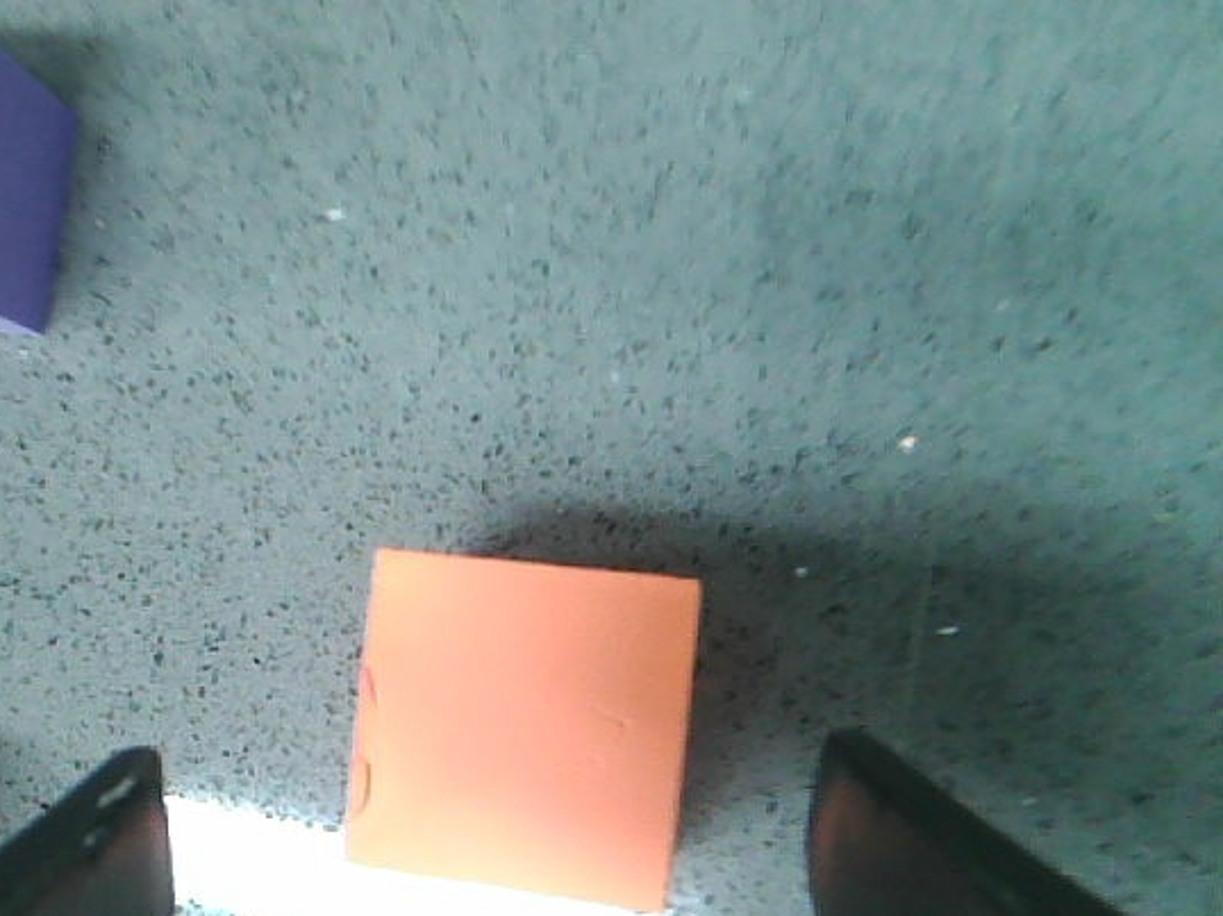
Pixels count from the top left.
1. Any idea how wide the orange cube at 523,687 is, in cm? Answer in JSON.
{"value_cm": 6.1}
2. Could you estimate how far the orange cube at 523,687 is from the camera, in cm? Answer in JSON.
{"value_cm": 20.3}
